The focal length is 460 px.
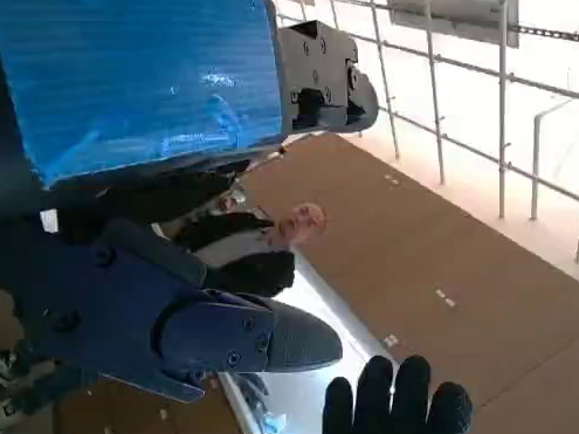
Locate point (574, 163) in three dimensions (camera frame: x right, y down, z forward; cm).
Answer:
(179.3, -33.7, 286.4)

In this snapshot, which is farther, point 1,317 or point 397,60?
point 397,60

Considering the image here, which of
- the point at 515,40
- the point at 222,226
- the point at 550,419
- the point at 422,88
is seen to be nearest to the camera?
the point at 550,419

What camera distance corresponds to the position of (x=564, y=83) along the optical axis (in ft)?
8.819

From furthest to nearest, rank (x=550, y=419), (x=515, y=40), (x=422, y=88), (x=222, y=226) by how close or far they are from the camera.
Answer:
1. (x=422, y=88)
2. (x=515, y=40)
3. (x=222, y=226)
4. (x=550, y=419)

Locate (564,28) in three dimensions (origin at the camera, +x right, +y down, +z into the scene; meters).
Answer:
(1.516, -1.038, 2.531)

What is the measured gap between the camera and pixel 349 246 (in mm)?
2601

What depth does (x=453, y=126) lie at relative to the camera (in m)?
3.630

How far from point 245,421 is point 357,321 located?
0.694 metres

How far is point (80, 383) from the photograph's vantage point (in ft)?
6.214

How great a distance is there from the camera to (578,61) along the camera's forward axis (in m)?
2.551

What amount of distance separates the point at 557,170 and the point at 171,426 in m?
2.778

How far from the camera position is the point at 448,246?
7.741 feet

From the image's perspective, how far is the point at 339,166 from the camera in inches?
127.75

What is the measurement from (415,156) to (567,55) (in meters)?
1.489

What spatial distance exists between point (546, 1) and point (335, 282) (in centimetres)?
194.6

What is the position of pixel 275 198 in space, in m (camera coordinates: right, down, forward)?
(-0.098, -0.129, 3.220)

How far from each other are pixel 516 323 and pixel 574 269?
980 millimetres

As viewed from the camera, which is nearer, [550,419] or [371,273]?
[550,419]

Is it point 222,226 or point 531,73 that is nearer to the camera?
point 222,226

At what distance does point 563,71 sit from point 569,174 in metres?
0.663

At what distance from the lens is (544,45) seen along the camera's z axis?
268.2 centimetres

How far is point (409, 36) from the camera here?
141.40 inches
